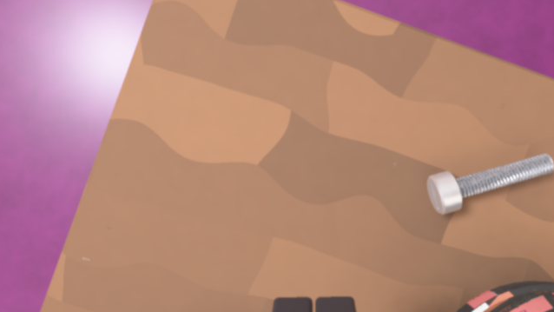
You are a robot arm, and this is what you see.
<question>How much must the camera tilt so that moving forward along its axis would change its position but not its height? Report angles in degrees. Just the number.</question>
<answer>87</answer>
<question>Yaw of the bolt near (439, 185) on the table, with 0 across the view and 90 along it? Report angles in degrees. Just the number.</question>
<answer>15</answer>
